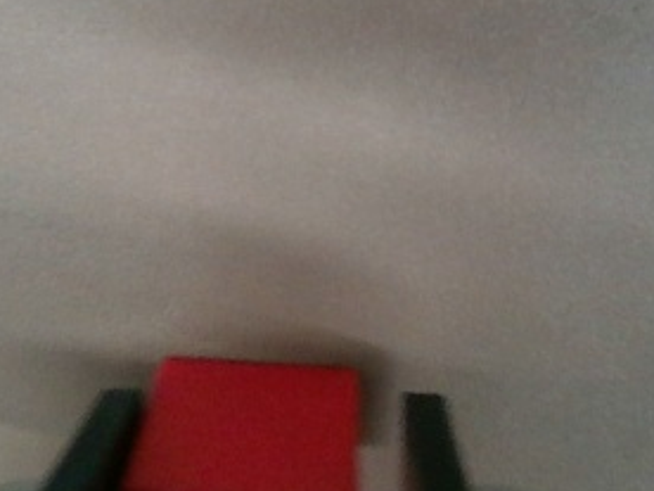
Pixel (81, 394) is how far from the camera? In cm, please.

16.2

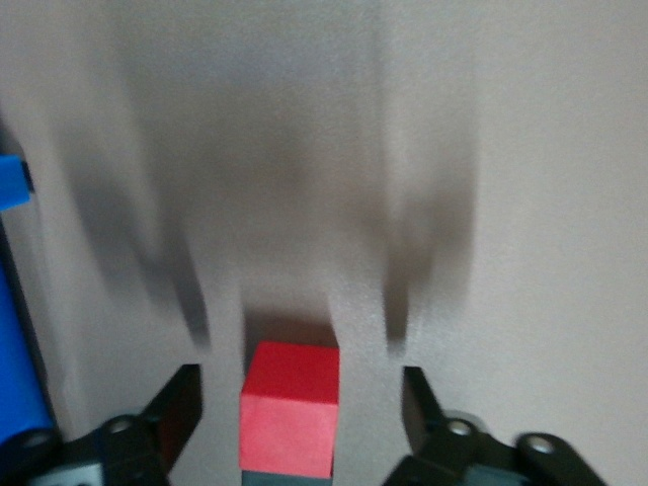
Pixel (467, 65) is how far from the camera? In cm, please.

12.7

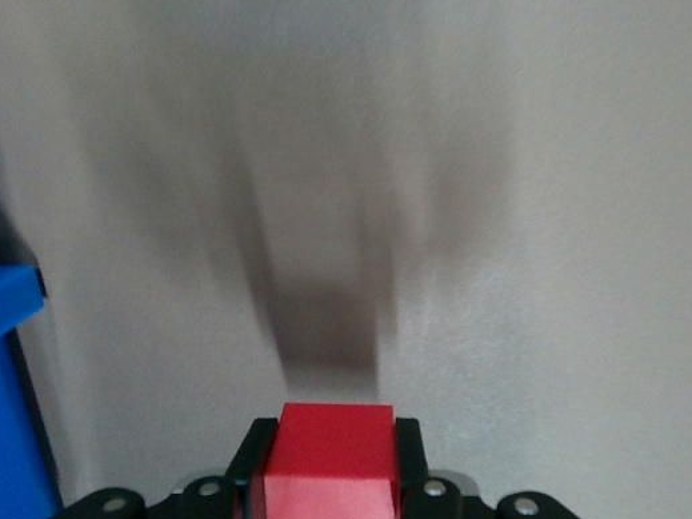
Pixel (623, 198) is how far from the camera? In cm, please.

16.7

